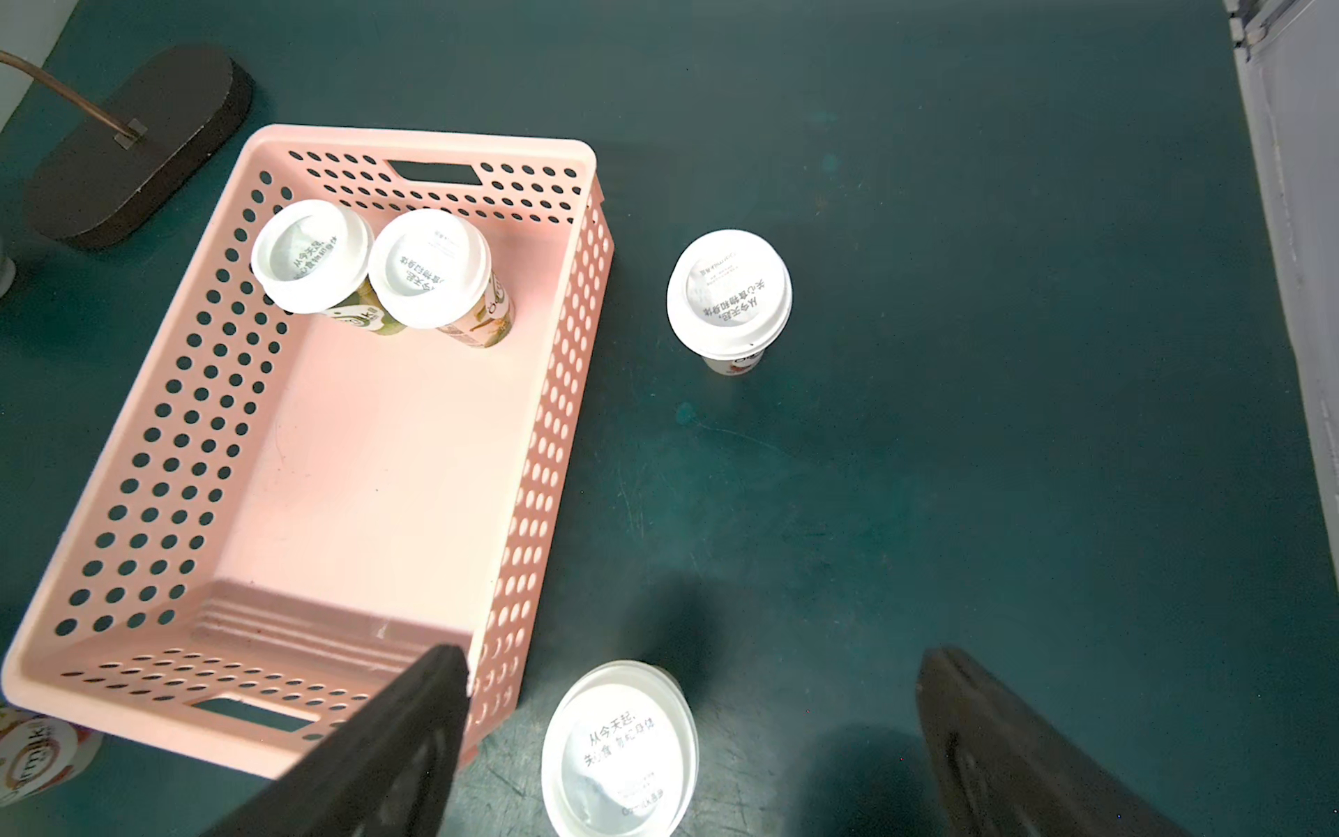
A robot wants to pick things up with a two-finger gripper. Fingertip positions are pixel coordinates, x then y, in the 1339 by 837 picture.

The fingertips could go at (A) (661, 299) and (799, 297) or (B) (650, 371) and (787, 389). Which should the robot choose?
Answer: A

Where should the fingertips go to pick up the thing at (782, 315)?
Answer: [[658, 316], [803, 314]]

